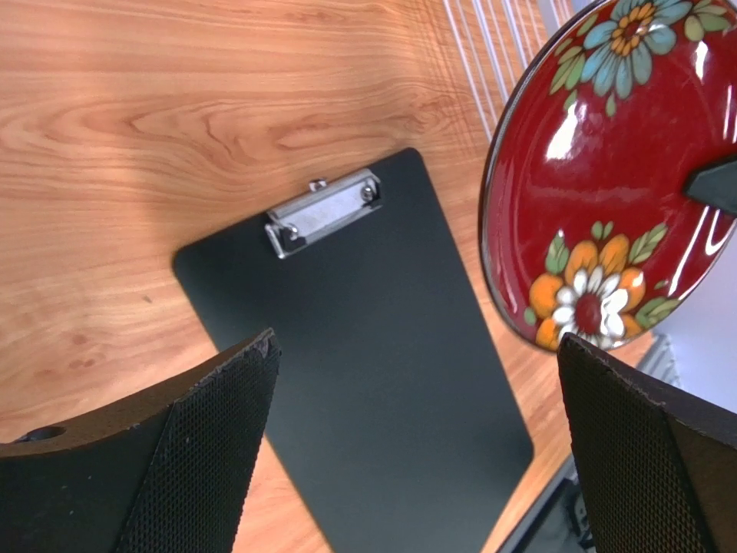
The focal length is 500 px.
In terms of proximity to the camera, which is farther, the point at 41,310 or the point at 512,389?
the point at 512,389

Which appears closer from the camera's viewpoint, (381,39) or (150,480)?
(150,480)

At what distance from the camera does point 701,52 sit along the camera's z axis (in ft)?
0.624

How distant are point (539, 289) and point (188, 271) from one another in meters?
0.178

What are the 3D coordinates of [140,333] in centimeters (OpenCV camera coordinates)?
(-10.9, 2.8, 25.2)

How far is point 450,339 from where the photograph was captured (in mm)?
400

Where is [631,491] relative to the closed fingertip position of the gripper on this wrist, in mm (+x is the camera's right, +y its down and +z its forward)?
(37, 22, -57)

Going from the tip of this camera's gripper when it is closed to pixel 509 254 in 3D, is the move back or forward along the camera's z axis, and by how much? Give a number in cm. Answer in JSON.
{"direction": "forward", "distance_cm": 5.4}

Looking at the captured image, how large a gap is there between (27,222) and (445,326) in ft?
0.910

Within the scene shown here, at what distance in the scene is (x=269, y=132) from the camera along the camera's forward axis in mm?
315

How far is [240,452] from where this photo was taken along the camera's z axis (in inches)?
4.78

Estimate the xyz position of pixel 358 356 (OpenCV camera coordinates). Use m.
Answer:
(-0.006, 0.054, 0.336)

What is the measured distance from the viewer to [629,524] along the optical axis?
0.303 feet

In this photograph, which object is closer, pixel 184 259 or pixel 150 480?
pixel 150 480

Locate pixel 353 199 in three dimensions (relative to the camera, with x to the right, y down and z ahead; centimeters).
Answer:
(-0.9, -5.3, 34.7)

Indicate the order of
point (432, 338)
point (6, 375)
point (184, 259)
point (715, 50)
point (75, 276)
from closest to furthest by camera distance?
point (715, 50)
point (6, 375)
point (75, 276)
point (184, 259)
point (432, 338)

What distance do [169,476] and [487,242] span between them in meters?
0.144

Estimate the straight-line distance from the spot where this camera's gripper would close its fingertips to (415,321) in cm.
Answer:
23.0

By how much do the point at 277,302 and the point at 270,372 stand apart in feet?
0.522

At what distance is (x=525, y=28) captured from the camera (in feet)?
1.847

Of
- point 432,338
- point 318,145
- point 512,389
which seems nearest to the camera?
point 318,145

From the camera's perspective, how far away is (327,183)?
340 mm

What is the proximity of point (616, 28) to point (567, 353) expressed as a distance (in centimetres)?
13.0

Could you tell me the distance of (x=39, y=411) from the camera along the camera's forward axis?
22.2 cm

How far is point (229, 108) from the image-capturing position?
0.299 m

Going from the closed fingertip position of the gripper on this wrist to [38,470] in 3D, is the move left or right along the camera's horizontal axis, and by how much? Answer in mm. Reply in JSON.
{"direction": "left", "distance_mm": 52}

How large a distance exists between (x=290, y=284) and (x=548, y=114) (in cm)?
18.2
